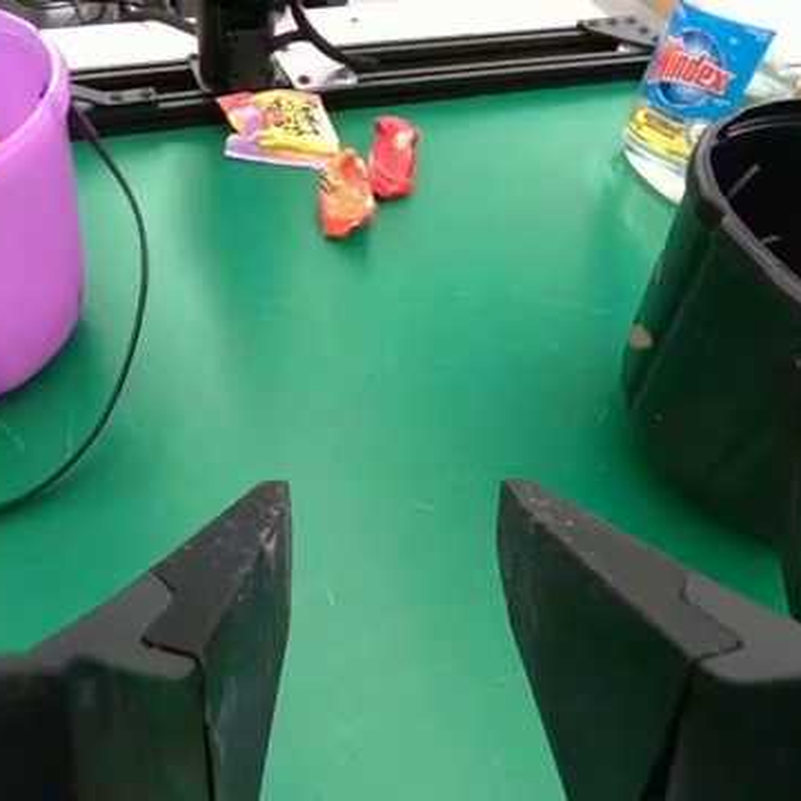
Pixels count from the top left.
For the yellow candy packet at (285, 134), the width is 7.0 centimetres.
Relative to the camera, the yellow candy packet at (285, 134) sits at a depth of 49.9 centimetres.
